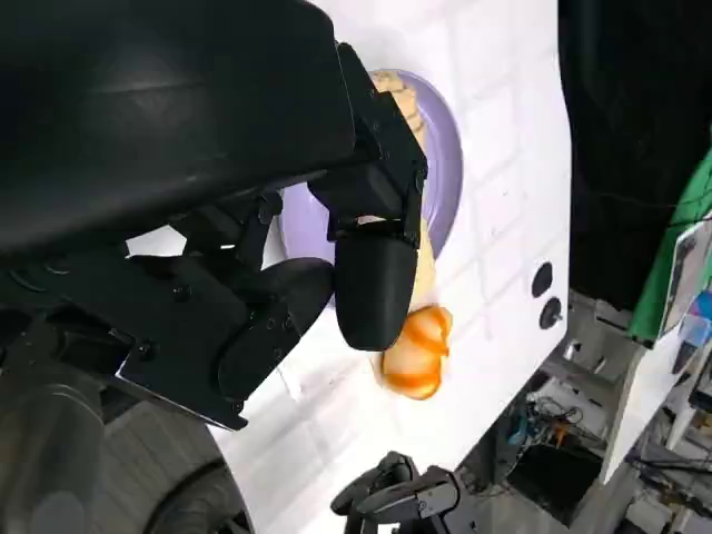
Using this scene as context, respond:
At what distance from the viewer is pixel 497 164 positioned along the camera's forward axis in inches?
19.70

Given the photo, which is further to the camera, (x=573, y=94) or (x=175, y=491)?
(x=175, y=491)

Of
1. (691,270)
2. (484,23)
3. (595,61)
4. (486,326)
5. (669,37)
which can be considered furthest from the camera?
(691,270)

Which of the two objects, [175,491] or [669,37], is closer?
[669,37]

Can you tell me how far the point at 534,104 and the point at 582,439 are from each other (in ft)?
6.123

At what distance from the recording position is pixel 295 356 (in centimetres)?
38.2

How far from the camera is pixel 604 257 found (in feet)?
3.106

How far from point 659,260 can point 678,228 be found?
0.245 ft

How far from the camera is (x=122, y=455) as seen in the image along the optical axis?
96.3 centimetres

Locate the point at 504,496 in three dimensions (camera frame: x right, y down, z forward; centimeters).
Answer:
(66.4, 106.6, 202.2)

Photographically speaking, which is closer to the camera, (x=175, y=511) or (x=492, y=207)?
(x=492, y=207)

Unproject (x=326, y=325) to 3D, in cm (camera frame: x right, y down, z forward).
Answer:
(-3.2, 5.1, 39.7)

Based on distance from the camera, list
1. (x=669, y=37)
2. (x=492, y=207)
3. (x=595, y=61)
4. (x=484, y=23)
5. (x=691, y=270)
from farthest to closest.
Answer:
(x=691, y=270)
(x=595, y=61)
(x=669, y=37)
(x=492, y=207)
(x=484, y=23)

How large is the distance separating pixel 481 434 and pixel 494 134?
1.527 ft

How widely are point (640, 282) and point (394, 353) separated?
2.371 ft

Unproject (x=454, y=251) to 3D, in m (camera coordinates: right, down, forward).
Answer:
(0.104, -0.019, 0.495)

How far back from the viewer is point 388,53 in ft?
1.158

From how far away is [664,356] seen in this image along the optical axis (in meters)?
1.083

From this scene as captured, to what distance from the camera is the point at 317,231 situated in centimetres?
34.1

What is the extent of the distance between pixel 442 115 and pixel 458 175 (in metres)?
0.058

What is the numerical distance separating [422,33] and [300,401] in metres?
0.342

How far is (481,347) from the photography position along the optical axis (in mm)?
605

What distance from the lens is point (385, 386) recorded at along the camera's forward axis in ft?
1.589
